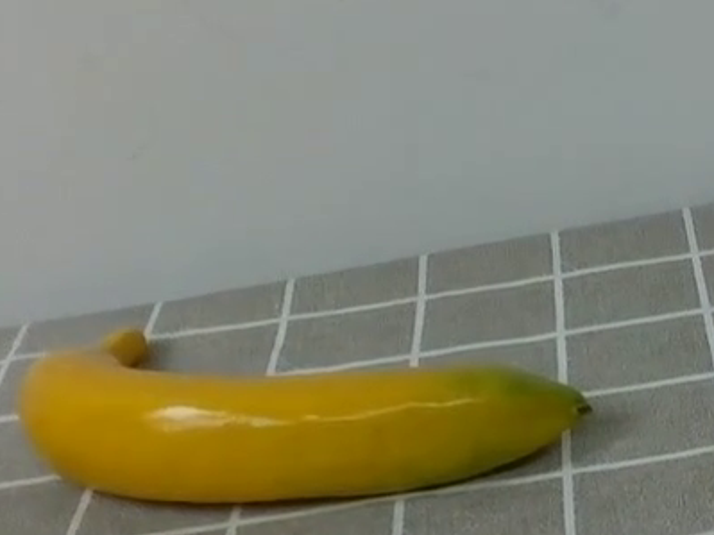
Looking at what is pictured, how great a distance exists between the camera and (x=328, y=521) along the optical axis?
0.458m

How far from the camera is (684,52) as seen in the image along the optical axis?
21.76 inches

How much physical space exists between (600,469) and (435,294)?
0.134 m

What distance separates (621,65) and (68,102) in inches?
7.43

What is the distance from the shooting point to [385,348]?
0.539 meters

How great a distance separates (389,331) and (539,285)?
54 mm

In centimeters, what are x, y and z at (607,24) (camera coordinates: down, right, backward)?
(-8.3, 8.4, -55.1)

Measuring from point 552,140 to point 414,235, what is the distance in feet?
0.205

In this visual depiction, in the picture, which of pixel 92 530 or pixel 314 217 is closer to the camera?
pixel 92 530

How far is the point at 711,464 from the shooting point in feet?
1.432

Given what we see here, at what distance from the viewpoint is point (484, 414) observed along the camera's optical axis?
1.483 feet

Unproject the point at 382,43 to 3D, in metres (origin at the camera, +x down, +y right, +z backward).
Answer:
(-0.075, 0.009, -0.561)

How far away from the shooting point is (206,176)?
1.945ft

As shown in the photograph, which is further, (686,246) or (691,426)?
(686,246)

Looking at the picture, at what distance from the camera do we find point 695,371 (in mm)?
481

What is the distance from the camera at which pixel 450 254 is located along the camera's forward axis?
0.589 meters

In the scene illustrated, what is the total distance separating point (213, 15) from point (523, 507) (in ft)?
0.697

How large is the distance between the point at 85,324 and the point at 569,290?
18.1cm

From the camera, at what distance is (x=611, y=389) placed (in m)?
0.482

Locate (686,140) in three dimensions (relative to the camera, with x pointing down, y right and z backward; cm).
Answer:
(-4.6, 11.5, -56.9)

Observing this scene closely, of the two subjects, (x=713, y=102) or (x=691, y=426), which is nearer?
(x=691, y=426)
